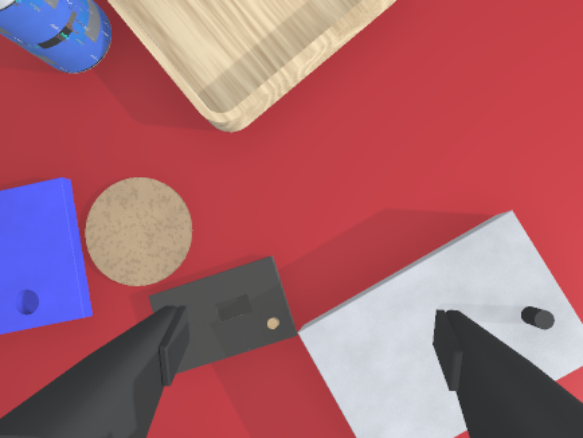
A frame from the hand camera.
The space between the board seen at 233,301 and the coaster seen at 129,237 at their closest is 0.009 meters.
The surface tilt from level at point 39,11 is 90°.
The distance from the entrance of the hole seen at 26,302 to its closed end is 0.013 meters.
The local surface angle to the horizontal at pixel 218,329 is 1°.
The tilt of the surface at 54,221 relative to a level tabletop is 0°.
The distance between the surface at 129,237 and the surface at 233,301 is 0.104 meters.
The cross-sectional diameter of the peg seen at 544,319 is 0.013 meters.
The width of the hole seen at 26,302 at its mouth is 0.021 meters.
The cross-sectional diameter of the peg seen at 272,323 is 0.008 meters.
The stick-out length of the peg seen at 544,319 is 0.029 meters.
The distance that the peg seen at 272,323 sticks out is 0.008 meters.
